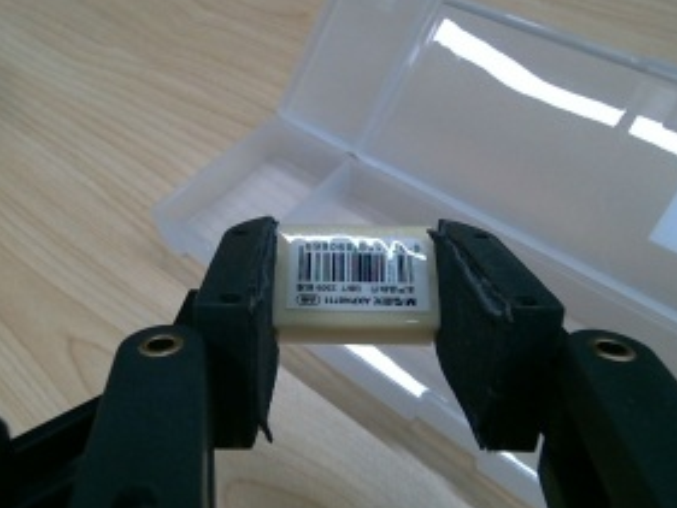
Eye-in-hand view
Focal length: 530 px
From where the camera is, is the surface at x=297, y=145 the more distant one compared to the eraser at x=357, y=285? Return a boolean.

true

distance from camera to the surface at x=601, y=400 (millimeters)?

63 millimeters

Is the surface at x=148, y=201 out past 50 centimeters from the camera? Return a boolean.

false

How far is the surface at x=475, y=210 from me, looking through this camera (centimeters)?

19.8 centimeters

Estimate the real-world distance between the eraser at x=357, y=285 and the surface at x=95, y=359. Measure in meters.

0.119 meters

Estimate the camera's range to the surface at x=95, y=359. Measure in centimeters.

17.4 centimeters

